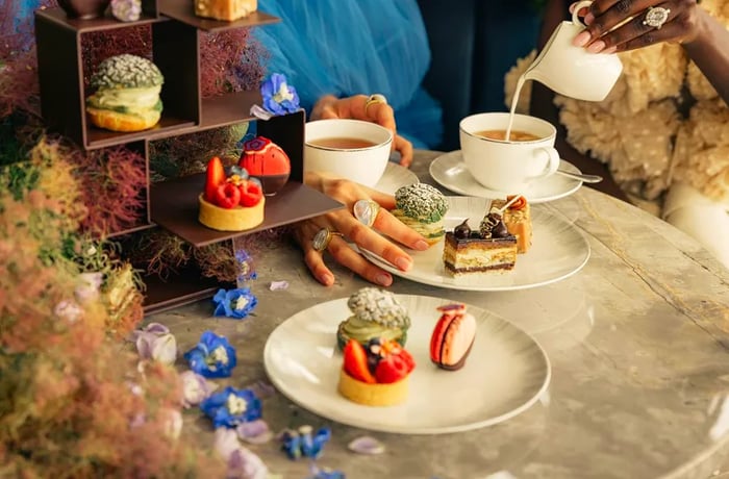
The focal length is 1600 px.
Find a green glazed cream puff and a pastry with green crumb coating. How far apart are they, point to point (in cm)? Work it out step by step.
Green glazed cream puff: at (374, 318), depth ~ 118.1 cm
Pastry with green crumb coating: at (125, 94), depth ~ 118.5 cm
Gap in the image plane ~ 24.8 cm
Depth gap = 118.5 - 118.1 = 0.4 cm
Straight-line distance = sqrt(gap in the image plane**2 + depth gap**2) = sqrt(24.8**2 + 0.4**2) = 24.8 cm
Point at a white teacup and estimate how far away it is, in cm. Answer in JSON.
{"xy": [508, 153], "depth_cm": 152.0}
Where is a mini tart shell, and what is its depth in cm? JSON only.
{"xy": [372, 391], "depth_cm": 114.2}
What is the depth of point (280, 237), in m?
1.430
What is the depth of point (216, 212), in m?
1.230
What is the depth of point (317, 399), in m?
1.147
